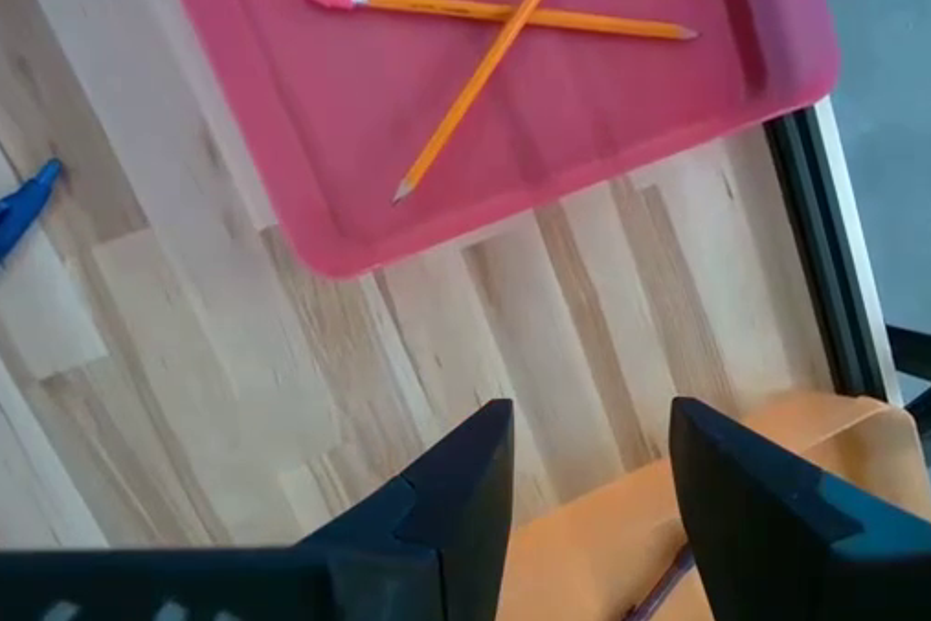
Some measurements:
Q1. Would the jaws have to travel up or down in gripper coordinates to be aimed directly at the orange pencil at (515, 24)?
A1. up

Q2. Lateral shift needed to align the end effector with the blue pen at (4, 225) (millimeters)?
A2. 258 left

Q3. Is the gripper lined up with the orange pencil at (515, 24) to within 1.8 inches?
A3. No.

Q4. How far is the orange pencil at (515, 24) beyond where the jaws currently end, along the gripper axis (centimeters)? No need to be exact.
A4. 23

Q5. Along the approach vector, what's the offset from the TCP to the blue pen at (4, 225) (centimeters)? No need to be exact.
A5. 17

